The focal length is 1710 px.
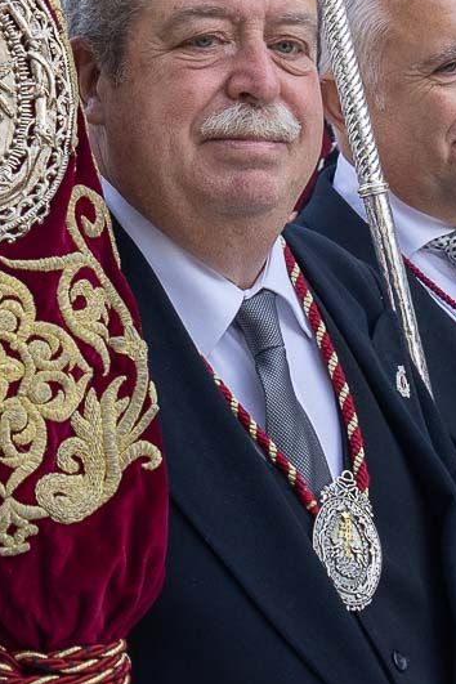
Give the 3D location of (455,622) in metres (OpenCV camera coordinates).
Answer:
(0.24, 0.29, 1.80)

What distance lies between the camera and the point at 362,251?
97.1 inches

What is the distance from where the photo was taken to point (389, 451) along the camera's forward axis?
1.87 meters

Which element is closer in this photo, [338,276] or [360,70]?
[338,276]

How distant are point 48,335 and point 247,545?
33 cm

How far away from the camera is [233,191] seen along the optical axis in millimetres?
1766

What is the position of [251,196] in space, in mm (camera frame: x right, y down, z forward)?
(24, -149, 1773)

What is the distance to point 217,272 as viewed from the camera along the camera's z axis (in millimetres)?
1813

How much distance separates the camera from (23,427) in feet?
4.53

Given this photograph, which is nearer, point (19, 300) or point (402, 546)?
point (19, 300)

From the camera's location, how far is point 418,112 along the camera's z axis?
2602 mm

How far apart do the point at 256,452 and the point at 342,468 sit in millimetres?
181

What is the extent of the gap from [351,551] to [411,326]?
0.51 meters

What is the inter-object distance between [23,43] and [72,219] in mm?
152

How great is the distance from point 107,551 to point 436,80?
4.57 ft

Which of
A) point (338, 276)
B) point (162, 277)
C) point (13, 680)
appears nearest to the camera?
point (13, 680)

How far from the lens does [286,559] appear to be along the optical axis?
1.62 metres

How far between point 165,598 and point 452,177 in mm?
1194

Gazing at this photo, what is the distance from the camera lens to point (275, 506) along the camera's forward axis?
164 centimetres

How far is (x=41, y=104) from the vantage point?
1432mm

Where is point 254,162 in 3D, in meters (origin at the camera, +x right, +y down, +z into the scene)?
(0.03, -0.18, 1.77)

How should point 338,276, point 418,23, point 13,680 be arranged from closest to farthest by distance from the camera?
point 13,680 < point 338,276 < point 418,23

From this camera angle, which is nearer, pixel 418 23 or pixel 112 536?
pixel 112 536
